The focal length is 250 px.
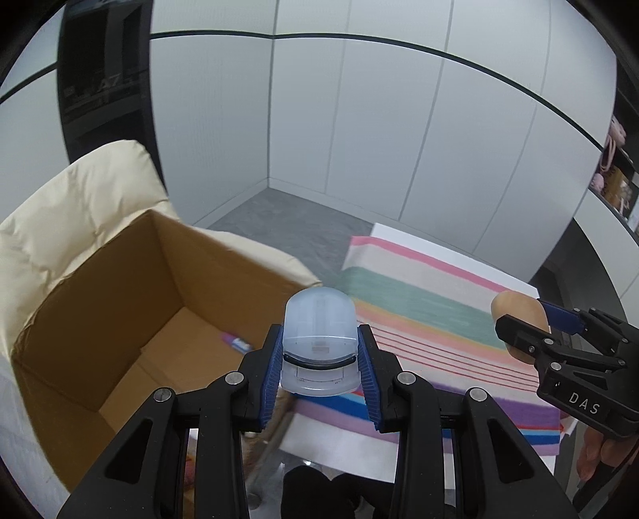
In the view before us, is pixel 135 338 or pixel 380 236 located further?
pixel 380 236

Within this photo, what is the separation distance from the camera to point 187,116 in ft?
2.593

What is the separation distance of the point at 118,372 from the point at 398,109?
4.394ft

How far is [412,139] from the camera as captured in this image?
3.257ft

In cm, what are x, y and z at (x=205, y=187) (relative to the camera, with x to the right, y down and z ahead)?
(-57.2, -42.0, 111.6)

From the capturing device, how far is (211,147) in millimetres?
1013

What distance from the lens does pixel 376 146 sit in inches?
43.46

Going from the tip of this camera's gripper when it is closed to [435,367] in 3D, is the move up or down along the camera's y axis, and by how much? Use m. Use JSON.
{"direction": "down", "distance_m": 0.127}

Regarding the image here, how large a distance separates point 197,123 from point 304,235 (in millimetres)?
793

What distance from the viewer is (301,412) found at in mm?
290

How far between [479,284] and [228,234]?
560 millimetres

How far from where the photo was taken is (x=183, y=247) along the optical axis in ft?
0.942

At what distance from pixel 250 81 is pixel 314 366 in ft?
4.577

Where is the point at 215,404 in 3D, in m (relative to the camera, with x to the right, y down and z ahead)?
(-0.030, 0.040, 0.060)

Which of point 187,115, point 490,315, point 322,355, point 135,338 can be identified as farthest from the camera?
point 187,115

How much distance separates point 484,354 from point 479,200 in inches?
37.29

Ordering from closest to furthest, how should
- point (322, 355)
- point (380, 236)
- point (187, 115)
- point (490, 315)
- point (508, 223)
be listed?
point (322, 355) < point (490, 315) < point (380, 236) < point (187, 115) < point (508, 223)

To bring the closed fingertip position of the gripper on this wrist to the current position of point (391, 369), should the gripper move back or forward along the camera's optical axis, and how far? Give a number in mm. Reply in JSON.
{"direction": "back", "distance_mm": 49}

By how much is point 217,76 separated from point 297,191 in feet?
2.939

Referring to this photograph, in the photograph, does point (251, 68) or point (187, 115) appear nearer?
point (187, 115)

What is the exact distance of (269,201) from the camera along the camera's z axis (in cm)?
148.3

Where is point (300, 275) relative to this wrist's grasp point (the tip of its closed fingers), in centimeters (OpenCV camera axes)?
(-2.6, -2.5, 25.4)

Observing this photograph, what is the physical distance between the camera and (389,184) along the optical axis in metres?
1.207

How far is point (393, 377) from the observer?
7.5 cm

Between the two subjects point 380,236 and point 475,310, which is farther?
point 380,236

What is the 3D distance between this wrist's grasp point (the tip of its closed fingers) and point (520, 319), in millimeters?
151

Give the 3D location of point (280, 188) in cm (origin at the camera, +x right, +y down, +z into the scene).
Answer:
(-24.8, -54.7, 157.7)
